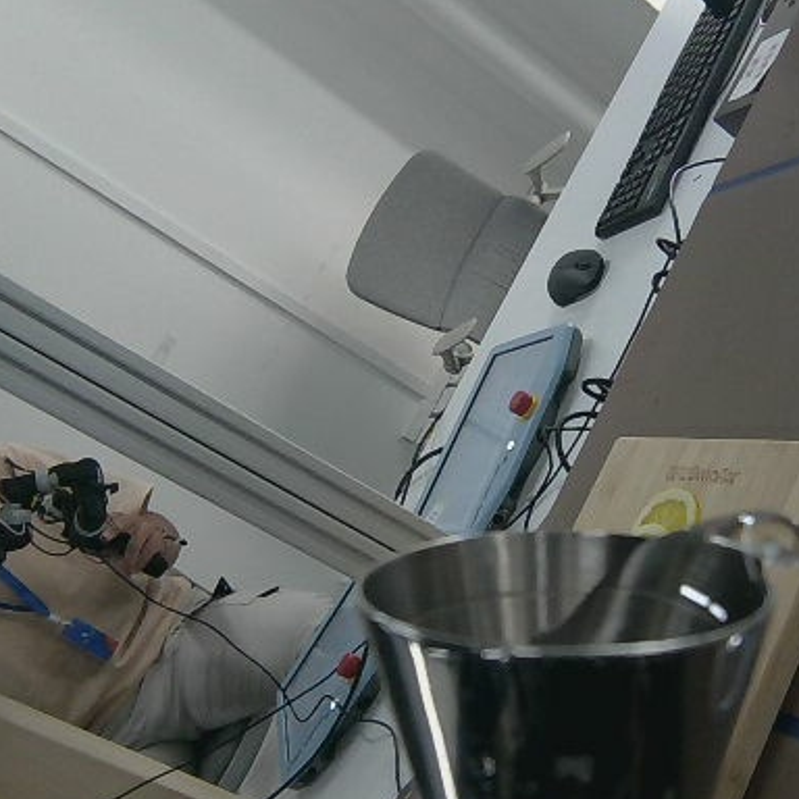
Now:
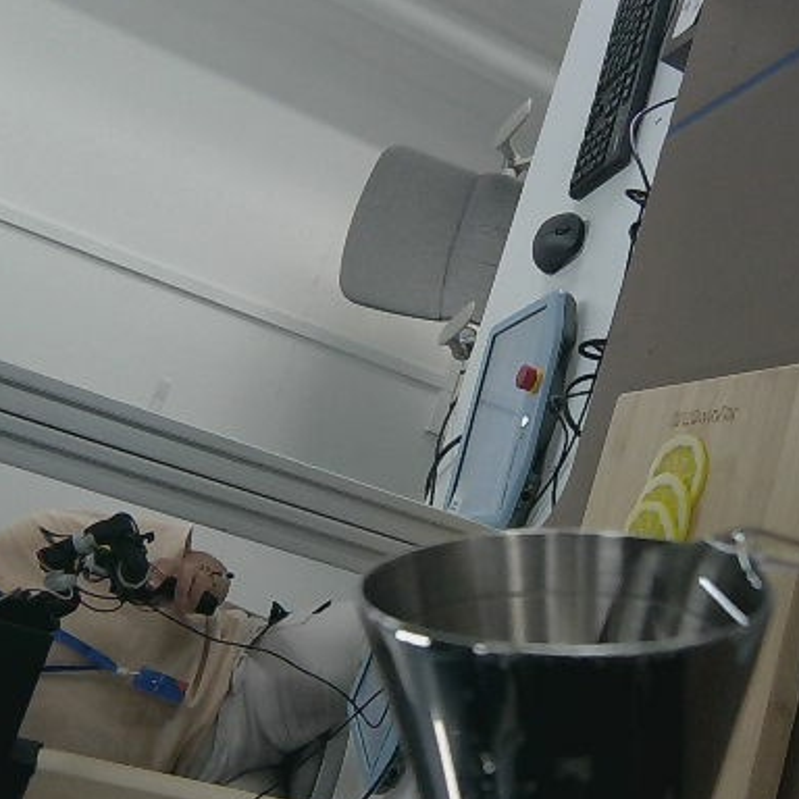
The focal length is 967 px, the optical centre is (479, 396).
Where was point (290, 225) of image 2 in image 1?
[308, 208]
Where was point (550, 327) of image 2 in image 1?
[553, 358]
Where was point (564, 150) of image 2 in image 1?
[597, 189]
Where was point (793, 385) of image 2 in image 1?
out of view
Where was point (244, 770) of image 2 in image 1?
[158, 741]
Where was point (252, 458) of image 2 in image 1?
[244, 430]
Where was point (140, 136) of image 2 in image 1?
[177, 91]
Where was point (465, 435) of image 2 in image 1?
[446, 448]
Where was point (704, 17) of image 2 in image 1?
[765, 87]
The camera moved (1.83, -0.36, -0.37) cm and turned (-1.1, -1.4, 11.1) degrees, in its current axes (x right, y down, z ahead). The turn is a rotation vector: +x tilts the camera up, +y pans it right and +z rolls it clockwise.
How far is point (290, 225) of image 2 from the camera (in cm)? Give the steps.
In image 1: (308, 208)
Lens distortion: small
Without the rotation = (308, 208) rotated by (1.1, 1.4, -11.1) degrees = (297, 224)
Parallax in x = 297 - 290 = 7 px, too small to triangulate
Depth by eye ~ 271.5 cm
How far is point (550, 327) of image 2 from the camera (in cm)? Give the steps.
In image 1: (553, 358)
Lens distortion: small
Without the rotation = (553, 358) rotated by (1.1, 1.4, -11.1) degrees = (566, 324)
Parallax in x = 566 - 550 = 16 px
Pixels from centre = 566 - 479 = 87 px
Depth = (focal length * move right - pixels from centre * move ahead) / parallax = (967 * 1.83 - 87 * (-0.37)) / 16 = (1769.61 - (-32.19)) / 16 = 1801.8 / 16 = 112.6 cm
